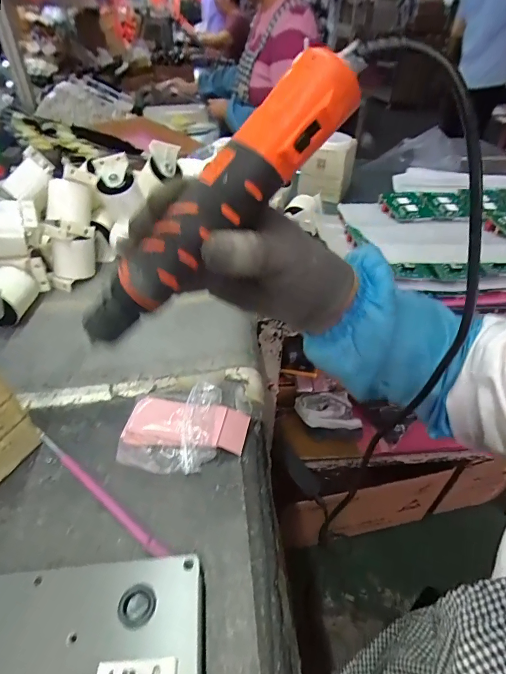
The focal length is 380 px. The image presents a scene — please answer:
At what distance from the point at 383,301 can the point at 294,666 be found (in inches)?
10.63

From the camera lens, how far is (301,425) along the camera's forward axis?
34.25 inches

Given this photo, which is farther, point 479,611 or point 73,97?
point 73,97

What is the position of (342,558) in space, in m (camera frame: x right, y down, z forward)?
(0.230, 0.570, 0.970)

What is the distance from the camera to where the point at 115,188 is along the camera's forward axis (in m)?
0.59

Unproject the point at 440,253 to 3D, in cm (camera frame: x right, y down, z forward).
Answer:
(27.9, -12.4, 56.2)

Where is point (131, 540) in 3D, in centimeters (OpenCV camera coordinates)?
(-10.1, 16.7, 31.1)

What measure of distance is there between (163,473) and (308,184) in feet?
2.61

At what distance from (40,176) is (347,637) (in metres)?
1.12

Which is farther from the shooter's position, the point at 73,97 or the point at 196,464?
the point at 73,97

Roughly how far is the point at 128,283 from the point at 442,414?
0.30 metres

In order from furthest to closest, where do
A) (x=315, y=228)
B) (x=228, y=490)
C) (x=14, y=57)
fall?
(x=14, y=57) → (x=315, y=228) → (x=228, y=490)

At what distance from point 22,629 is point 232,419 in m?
0.22

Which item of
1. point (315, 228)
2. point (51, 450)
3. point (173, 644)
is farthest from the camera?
point (315, 228)

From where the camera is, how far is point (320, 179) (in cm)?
89.8

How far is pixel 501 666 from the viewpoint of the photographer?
184 millimetres

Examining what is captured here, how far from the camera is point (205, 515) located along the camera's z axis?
0.32 meters

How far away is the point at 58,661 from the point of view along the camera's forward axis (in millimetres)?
242

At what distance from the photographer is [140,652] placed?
9.59 inches

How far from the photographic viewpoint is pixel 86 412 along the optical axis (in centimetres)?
41.3

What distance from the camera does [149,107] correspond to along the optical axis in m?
1.77

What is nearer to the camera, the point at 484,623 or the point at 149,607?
the point at 484,623

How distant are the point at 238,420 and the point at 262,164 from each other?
0.817 feet
